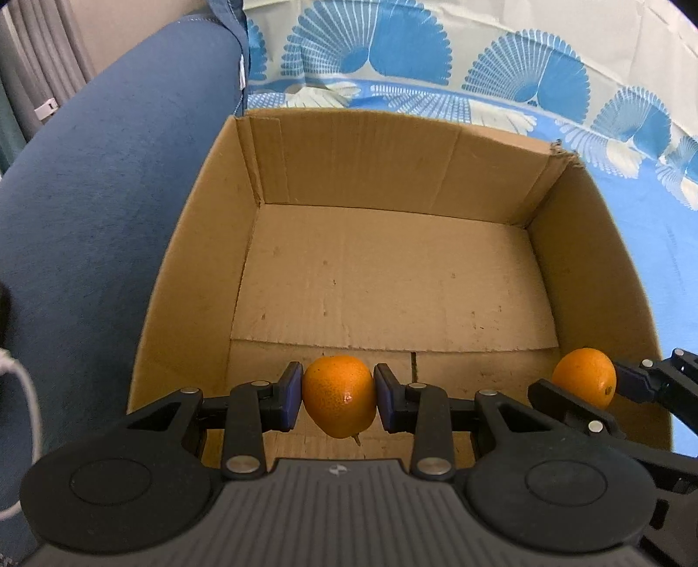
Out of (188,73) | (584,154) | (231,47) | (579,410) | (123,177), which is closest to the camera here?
(579,410)

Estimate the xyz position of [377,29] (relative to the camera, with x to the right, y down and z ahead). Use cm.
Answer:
(5.4, -38.3, 35.7)

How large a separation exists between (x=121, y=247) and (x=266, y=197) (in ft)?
0.46

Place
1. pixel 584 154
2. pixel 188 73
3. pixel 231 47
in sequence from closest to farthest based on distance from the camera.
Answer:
pixel 188 73 < pixel 231 47 < pixel 584 154

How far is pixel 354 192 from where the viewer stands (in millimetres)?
271

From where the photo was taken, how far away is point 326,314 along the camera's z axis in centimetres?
24.0

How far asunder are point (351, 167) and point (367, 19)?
1.020ft

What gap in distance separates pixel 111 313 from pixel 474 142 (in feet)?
0.90

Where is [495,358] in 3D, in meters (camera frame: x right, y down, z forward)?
(0.120, 0.052, 0.227)

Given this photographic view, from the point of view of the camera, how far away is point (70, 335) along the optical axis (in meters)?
0.13

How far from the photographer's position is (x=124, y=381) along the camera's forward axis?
0.16m

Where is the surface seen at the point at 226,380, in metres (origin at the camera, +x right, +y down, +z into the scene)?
(-0.081, 0.063, 0.213)

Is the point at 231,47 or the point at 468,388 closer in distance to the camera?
the point at 468,388

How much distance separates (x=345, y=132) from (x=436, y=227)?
12.0 cm

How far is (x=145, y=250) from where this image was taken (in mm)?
193

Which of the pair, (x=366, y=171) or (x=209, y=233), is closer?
(x=209, y=233)

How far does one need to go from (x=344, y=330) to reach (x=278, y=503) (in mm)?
188

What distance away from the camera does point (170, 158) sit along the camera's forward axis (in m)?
0.23

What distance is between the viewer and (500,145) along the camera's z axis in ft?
0.69

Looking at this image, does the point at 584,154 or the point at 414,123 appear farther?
the point at 584,154

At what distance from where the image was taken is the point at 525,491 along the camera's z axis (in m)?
0.04

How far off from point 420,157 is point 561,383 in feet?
0.62

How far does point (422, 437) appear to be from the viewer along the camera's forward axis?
0.07 m
